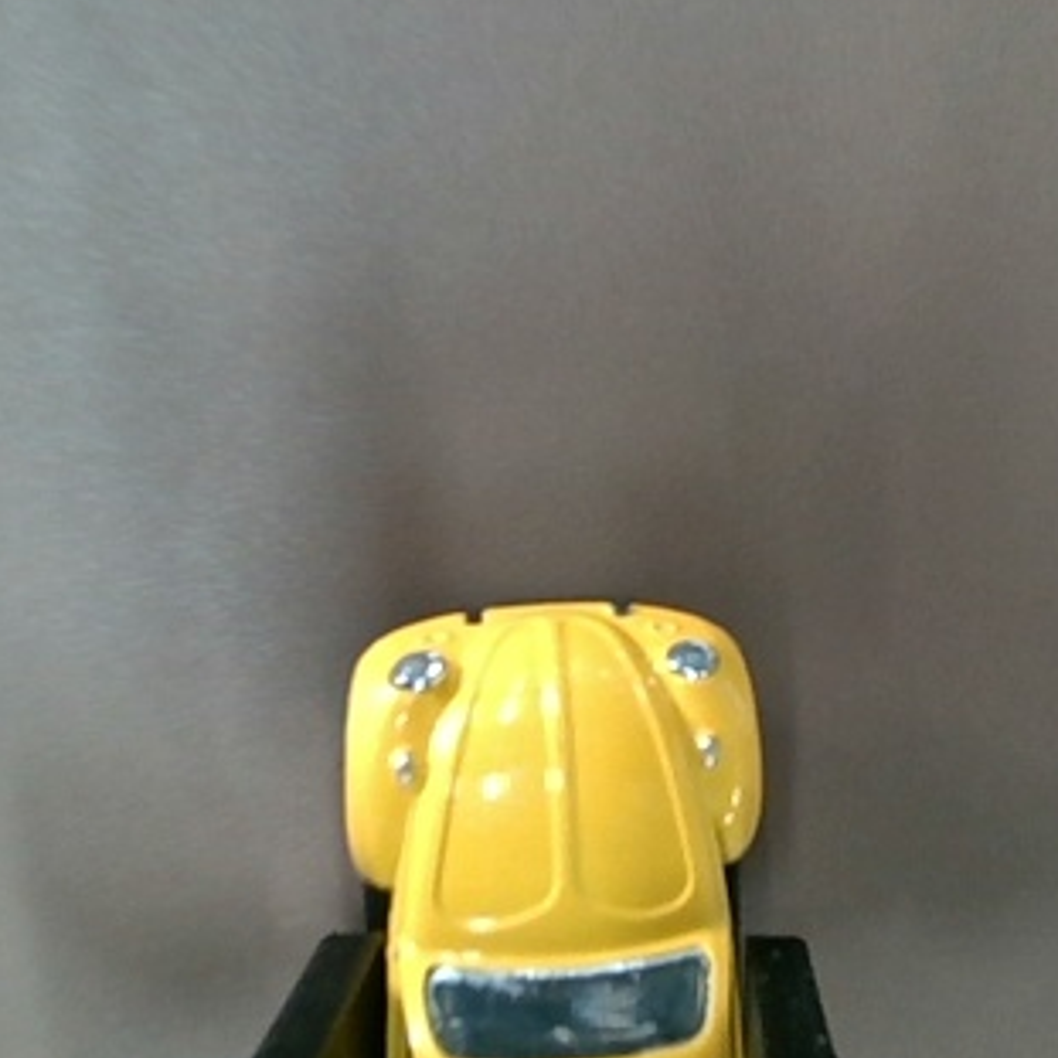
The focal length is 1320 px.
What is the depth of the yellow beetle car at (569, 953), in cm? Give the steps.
Actual size ≈ 3.7 cm
Endpoints: (390, 956), (734, 952)
Size in the image = √((734 − 390)² + (956 − 952)²) = 344 px
Distance from the camera = focal length × actual size / size in the image = 1320 × 3.7 / 344 = 14.2 cm
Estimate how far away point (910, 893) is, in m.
0.18
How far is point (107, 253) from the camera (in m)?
0.15
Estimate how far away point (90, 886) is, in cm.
16.3
